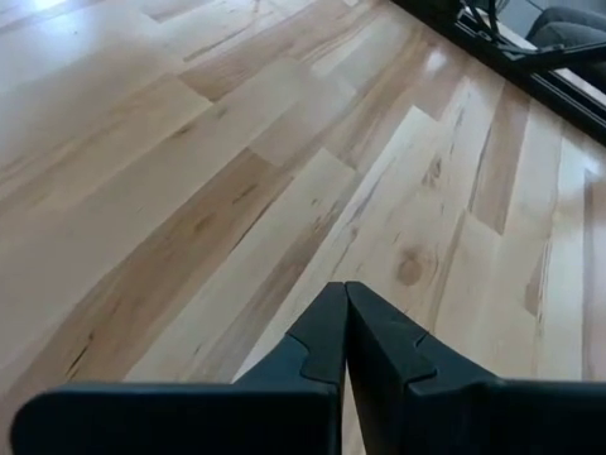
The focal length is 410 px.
How far apart are the spot at (23,369) and the spot at (51,287) in real space, point to point? Measure in cm. -> Approx. 4 cm
How far does the spot at (202,161) lie from the point of view of this shot? Measure in cm. -> Approx. 29 cm
From the camera's point of view, is the spot at (556,228) more than 20 cm away? Answer yes or no. -> Yes
which of the spot at (576,30) and the spot at (51,287) does the camera see from farther away -> The spot at (576,30)
